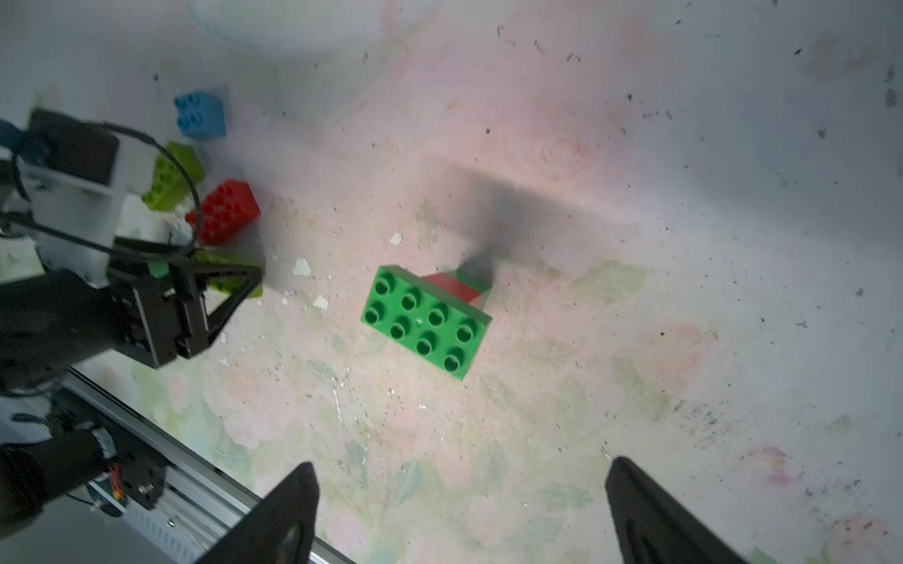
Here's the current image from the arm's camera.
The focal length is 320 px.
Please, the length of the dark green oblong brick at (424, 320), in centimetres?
I make the dark green oblong brick at (424, 320) about 6.2 centimetres.

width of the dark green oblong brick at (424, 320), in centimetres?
I'd put it at 3.4 centimetres.

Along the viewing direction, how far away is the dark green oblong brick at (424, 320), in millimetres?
Close to 162 millimetres.

